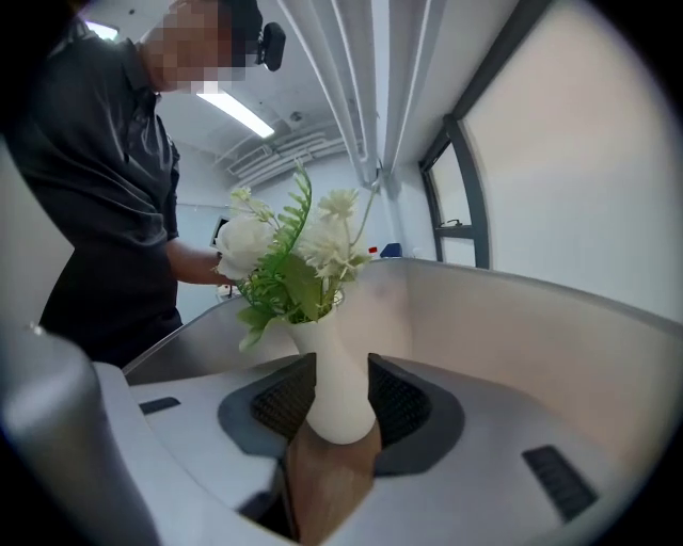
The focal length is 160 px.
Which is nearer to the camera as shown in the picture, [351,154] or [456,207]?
[456,207]

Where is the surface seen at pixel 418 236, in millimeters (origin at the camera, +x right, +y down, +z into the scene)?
(955, -481, 1834)

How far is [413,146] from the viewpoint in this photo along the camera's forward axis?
1217 millimetres

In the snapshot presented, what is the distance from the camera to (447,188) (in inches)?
49.51

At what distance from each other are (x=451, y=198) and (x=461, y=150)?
0.544 meters

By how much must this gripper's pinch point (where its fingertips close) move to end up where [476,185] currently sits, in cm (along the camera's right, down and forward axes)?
(91.0, -65.6, 69.7)

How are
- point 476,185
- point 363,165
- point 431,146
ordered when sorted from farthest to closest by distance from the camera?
1. point 363,165
2. point 431,146
3. point 476,185

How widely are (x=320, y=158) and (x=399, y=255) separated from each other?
7.728 ft

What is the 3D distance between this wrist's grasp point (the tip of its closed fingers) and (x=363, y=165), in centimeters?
243.5

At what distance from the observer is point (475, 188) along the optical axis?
813 millimetres

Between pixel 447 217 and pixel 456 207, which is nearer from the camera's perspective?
pixel 456 207

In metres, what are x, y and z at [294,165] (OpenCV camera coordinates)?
(-0.861, -2.029, 2.592)

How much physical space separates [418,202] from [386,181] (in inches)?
32.88

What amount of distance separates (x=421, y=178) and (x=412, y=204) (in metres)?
0.330

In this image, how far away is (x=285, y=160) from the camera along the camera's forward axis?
93.89 inches

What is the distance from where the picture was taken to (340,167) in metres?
2.642

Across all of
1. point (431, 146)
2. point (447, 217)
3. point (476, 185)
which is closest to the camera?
point (476, 185)

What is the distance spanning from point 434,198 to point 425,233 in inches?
16.41

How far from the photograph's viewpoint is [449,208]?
135.0 centimetres

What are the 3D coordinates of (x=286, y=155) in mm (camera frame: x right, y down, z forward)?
(-940, -2096, 2356)

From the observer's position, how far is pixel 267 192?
10.074 ft

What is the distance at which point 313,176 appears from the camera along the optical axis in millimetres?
2809

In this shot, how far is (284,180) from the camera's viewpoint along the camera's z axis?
2930 millimetres

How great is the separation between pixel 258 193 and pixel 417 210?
3.204 m

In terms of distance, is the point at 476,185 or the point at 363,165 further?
the point at 363,165
